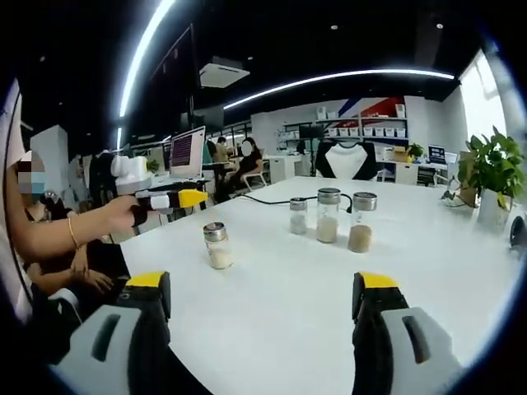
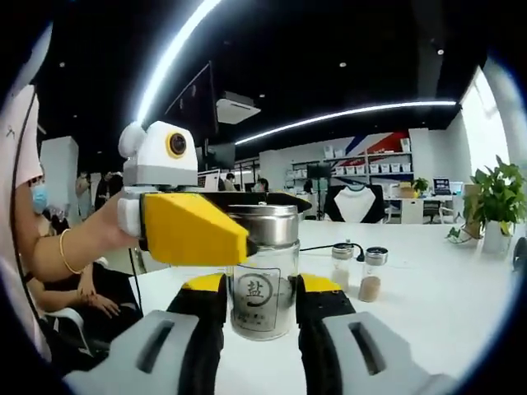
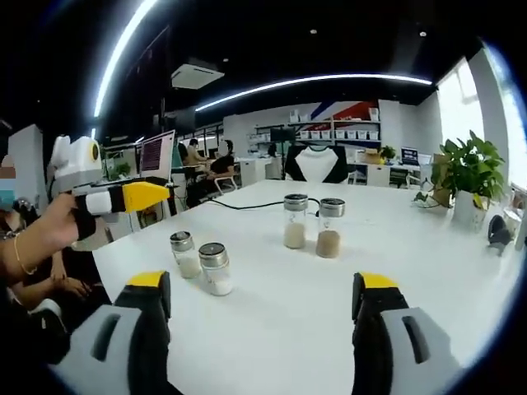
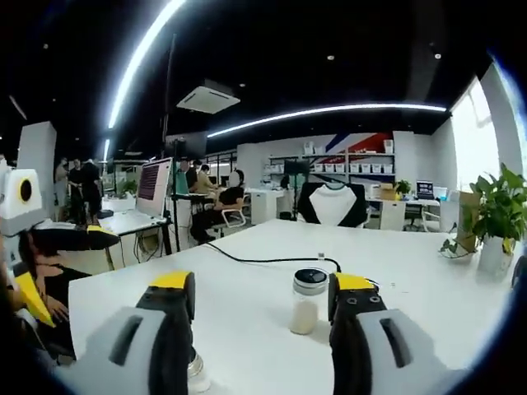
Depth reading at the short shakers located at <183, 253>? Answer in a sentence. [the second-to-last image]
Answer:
The short shakers located at <183, 253> appears at a camera distance of 0.28 metres.
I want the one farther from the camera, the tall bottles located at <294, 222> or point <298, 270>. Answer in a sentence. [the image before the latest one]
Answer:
Of the tall bottles located at <294, 222> and point <298, 270>, the one with the larger depth is the tall bottles located at <294, 222>.
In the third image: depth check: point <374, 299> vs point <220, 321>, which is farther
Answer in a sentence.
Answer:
Of point <374, 299> and point <220, 321>, the camera is farther from point <220, 321>.
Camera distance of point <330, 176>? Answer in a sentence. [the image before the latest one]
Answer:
Point <330, 176> lies at roughly 1.15 metres from the camera.
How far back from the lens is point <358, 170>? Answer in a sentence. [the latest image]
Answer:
The z-distance from the camera to point <358, 170> is 4.20 metres.
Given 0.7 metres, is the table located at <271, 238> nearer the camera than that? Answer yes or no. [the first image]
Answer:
Yes
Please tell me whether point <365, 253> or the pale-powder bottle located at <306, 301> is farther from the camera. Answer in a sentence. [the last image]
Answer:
Checking point <365, 253> against the pale-powder bottle located at <306, 301>, the farther from the camera turns out to be point <365, 253>.
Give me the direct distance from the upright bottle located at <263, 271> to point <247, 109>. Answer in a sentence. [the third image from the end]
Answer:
The distance separating the upright bottle located at <263, 271> and point <247, 109> is roughly 3.40 metres.
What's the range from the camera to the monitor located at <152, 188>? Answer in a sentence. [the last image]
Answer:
Seen from the camera, the monitor located at <152, 188> lies at a depth of 0.65 metres.
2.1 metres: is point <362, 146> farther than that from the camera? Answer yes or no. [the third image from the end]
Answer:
Yes
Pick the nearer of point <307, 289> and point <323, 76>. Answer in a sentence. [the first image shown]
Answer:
Between point <307, 289> and point <323, 76>, the one that comes first in depth is point <307, 289>.
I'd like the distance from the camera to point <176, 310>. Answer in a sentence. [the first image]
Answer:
Looking through the camera, point <176, 310> is about 0.21 metres away.
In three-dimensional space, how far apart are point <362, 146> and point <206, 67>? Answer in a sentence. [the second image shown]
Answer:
distance from point <362, 146> to point <206, 67> is roughly 5.19 metres
